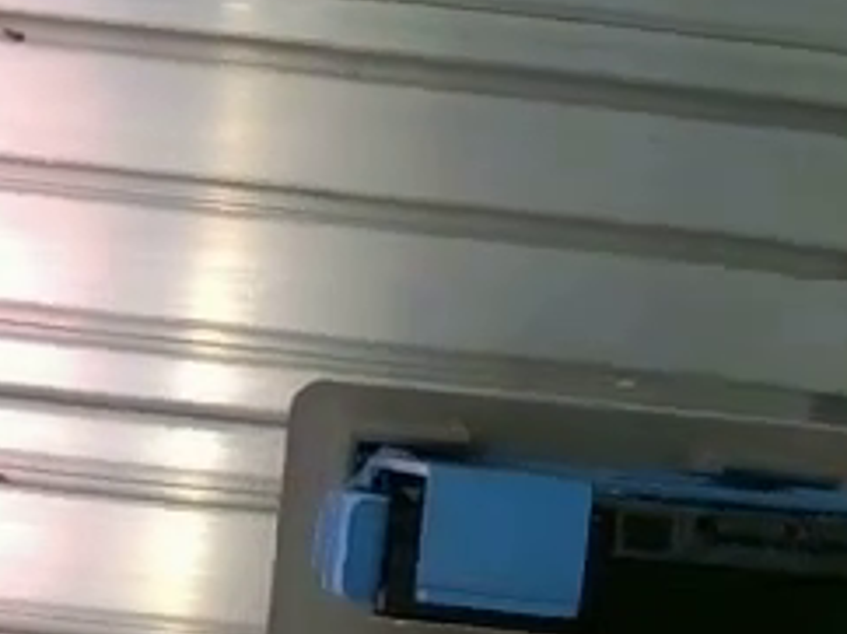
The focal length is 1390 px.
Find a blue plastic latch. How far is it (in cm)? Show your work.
Location: (502, 530)
Edges: (420, 531), (587, 552)
Apparent size = √((587 - 420)² + (552 - 531)²) = 168 px
Actual size ≈ 2.6 cm
Distance = focal length × actual size / apparent size = 1390 × 2.6 / 168 = 21.5 cm
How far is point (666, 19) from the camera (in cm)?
38.5
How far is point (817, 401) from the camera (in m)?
0.38
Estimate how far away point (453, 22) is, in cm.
38.3
